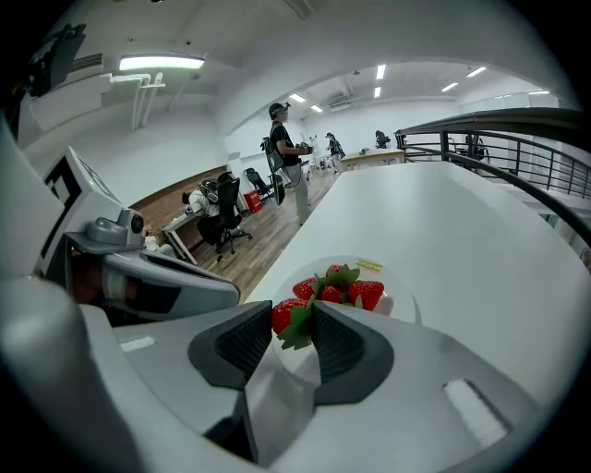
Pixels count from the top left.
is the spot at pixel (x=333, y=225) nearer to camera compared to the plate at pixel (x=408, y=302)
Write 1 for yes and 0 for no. 0
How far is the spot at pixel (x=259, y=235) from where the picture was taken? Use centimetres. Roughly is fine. 228 centimetres
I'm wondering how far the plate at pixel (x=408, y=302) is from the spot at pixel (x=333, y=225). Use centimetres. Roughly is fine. 20 centimetres
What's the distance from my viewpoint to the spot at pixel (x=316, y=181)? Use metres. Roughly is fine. 4.58 metres
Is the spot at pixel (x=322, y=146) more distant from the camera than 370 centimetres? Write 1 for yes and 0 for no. 1
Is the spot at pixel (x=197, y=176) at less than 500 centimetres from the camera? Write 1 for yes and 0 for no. 1
